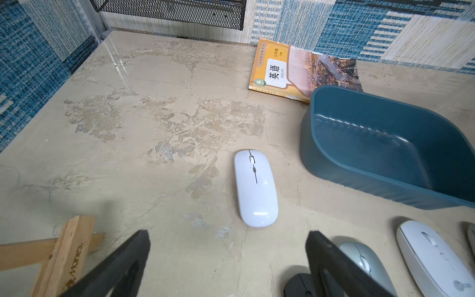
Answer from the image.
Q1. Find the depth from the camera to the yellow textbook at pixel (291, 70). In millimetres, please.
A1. 401 millimetres.

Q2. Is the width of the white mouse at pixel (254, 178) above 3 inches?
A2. No.

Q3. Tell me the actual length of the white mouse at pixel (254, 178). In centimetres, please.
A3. 10.6 centimetres.

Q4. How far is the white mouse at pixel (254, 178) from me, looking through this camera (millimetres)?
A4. 236 millimetres.

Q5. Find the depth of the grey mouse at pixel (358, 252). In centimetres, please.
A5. 20.3 centimetres.

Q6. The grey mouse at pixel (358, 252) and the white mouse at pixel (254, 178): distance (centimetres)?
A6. 14.9 centimetres.

